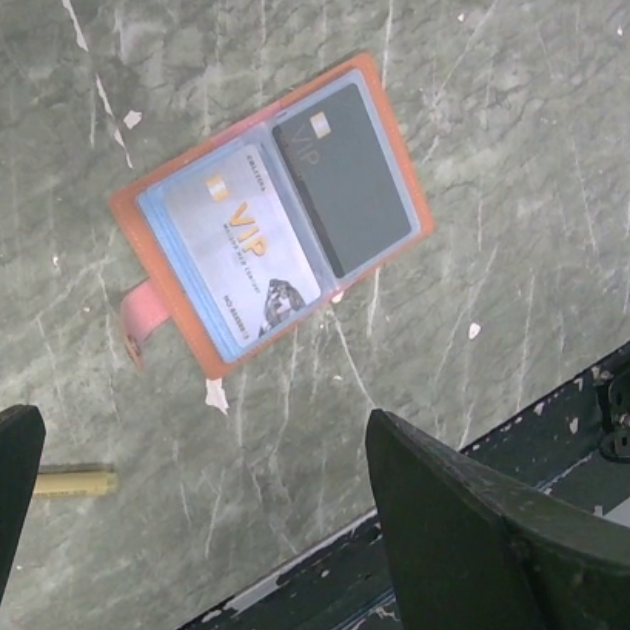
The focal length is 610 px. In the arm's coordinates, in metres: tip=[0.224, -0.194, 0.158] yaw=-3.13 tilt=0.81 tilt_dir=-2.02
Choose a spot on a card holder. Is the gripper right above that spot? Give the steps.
Card holder: pixel (261, 224)
Spot straight below the gripper: (99, 340)
Error right in the picture ≈ 0.079 m
Error up in the picture ≈ 0.055 m
Picture right, in the arm's axes = (cos(yaw), sin(yaw)) = (cos(-3.13), sin(-3.13)) = (-1.000, -0.012)
Picture up, in the arm's axes = (-sin(yaw), cos(yaw)) = (0.012, -1.000)
Move = error right × picture right + error up × picture up = 0.079 × (-1.000, -0.012) + 0.055 × (0.012, -1.000) = (-0.078, -0.056) m
New position = tip + move = (0.224, -0.194) + (-0.078, -0.056) = (0.146, -0.250) m
Length of the move = √((-0.078)² + (-0.056)²) = 0.096 m
Lined up (within 0.02 m)? 0.096 ≥ 0.02, so no
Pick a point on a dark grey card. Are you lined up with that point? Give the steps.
Dark grey card: pixel (328, 144)
Spot straight below the gripper: (99, 340)
Error right in the picture ≈ 0.118 m
Error up in the picture ≈ 0.096 m
Picture right, in the arm's axes = (cos(yaw), sin(yaw)) = (cos(-3.13), sin(-3.13)) = (-1.000, -0.012)
Picture up, in the arm's axes = (-sin(yaw), cos(yaw)) = (0.012, -1.000)
Move = error right × picture right + error up × picture up = 0.118 × (-1.000, -0.012) + 0.096 × (0.012, -1.000) = (-0.117, -0.097) m
New position = tip + move = (0.224, -0.194) + (-0.117, -0.097) = (0.107, -0.291) m
Length of the move = √((-0.117)² + (-0.097)²) = 0.152 m
Lined up (within 0.02 m)? 0.152 ≥ 0.02, so no
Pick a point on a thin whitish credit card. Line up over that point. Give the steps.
Thin whitish credit card: pixel (225, 211)
Spot straight below the gripper: (99, 340)
Error right in the picture ≈ 0.060 m
Error up in the picture ≈ 0.060 m
Picture right, in the arm's axes = (cos(yaw), sin(yaw)) = (cos(-3.13), sin(-3.13)) = (-1.000, -0.012)
Picture up, in the arm's axes = (-sin(yaw), cos(yaw)) = (0.012, -1.000)
Move = error right × picture right + error up × picture up = 0.060 × (-1.000, -0.012) + 0.060 × (0.012, -1.000) = (-0.059, -0.061) m
New position = tip + move = (0.224, -0.194) + (-0.059, -0.061) = (0.165, -0.255) m
Length of the move = √((-0.059)² + (-0.061)²) = 0.085 m
Lined up before the move (within 0.02 m)? 0.085 ≥ 0.02, so no
